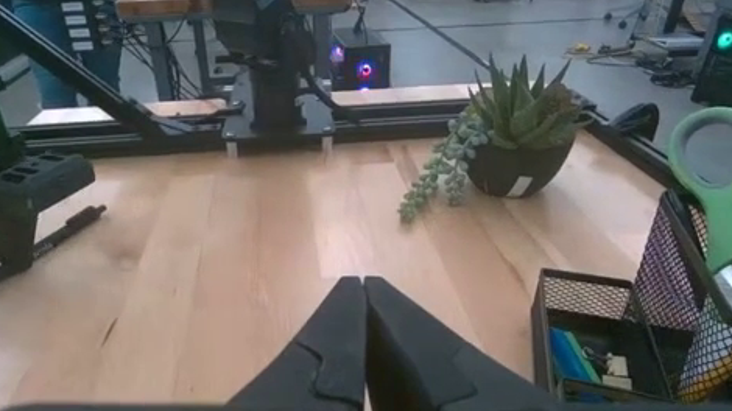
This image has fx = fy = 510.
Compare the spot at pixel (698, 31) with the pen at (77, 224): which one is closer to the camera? pen at (77, 224)
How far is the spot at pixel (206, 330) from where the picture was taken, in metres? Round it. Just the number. 0.32
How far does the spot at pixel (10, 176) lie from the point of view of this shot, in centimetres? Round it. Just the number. 32
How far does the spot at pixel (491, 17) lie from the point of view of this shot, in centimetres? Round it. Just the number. 427
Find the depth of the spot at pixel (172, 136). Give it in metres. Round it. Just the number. 0.56
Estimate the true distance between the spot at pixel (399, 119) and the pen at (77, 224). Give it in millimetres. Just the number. 367
